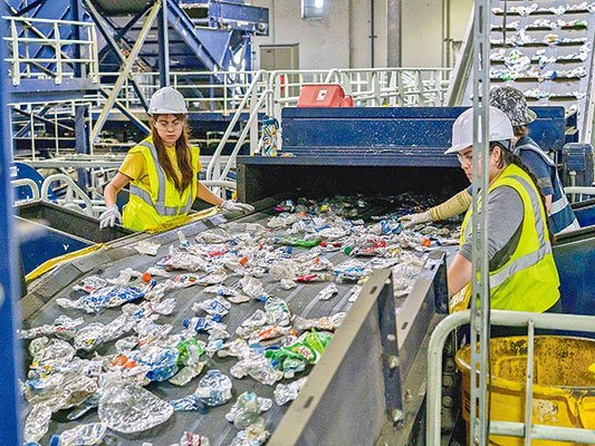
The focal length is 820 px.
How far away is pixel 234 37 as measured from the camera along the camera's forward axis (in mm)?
16733

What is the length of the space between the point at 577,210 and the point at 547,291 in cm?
194

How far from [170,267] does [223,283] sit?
375 mm

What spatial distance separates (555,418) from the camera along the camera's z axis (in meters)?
2.58

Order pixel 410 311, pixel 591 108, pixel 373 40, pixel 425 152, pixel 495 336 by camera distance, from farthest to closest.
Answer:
pixel 373 40
pixel 591 108
pixel 425 152
pixel 495 336
pixel 410 311

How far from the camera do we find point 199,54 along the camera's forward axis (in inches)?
595

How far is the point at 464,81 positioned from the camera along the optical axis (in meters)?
8.93

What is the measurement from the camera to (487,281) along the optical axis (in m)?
2.01

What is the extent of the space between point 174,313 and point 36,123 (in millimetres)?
11967

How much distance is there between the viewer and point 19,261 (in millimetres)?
3215

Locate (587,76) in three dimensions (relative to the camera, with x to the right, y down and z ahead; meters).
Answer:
(3.01, -1.52, 8.44)

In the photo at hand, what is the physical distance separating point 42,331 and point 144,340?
411 millimetres

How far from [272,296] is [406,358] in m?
0.95

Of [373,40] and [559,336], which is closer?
[559,336]

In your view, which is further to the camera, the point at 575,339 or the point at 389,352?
the point at 575,339

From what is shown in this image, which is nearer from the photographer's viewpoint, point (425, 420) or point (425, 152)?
point (425, 420)

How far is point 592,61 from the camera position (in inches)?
336

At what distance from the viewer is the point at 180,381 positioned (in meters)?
2.64

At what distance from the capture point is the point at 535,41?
892 centimetres

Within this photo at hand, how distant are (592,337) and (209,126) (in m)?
12.0

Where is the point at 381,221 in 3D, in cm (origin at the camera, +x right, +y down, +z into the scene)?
(53, -1, 517)

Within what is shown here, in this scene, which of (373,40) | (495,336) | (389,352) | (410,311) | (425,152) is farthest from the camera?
(373,40)

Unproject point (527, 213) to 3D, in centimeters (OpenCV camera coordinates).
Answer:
(87, -4, 307)
